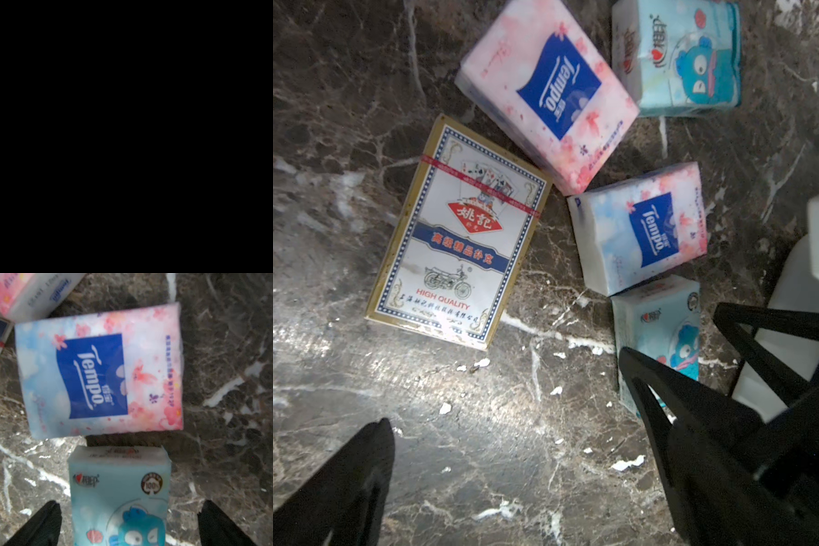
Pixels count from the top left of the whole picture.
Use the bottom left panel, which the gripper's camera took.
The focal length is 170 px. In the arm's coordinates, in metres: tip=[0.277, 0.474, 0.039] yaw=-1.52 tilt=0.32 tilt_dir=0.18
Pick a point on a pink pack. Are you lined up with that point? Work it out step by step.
Pink pack: pixel (99, 369)
Going straight down, the gripper lands at: (128, 507)
Error right in the image: about -0.013 m
Error up in the image: about 0.069 m
Image right, in the arm's axes = (cos(yaw), sin(yaw)) = (cos(-1.52), sin(-1.52)) = (0.051, -0.999)
Image up, in the arm's axes = (-sin(yaw), cos(yaw)) = (0.999, 0.051)
Move = error right * image right + error up * image up = -0.013 * (0.051, -0.999) + 0.069 * (0.999, 0.051) = (0.068, 0.017) m
Target = tip + move = (0.277, 0.474) + (0.068, 0.017) = (0.345, 0.491) m
Distance to move = sqrt(0.068^2 + 0.017^2) = 0.070 m
Lined up (within 0.02 m)? 0.070 >= 0.02, so no
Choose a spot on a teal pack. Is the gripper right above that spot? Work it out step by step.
Teal pack: pixel (117, 477)
Going straight down, the gripper lands at: (128, 507)
Error right in the image: about -0.005 m
Error up in the image: about 0.020 m
Image right, in the arm's axes = (cos(yaw), sin(yaw)) = (cos(-1.52), sin(-1.52)) = (0.051, -0.999)
Image up, in the arm's axes = (-sin(yaw), cos(yaw)) = (0.999, 0.051)
Move = error right * image right + error up * image up = -0.005 * (0.051, -0.999) + 0.020 * (0.999, 0.051) = (0.020, 0.006) m
Target = tip + move = (0.277, 0.474) + (0.020, 0.006) = (0.297, 0.480) m
Distance to move = sqrt(0.020^2 + 0.006^2) = 0.021 m
Lined up (within 0.02 m)? 0.021 >= 0.02, so no
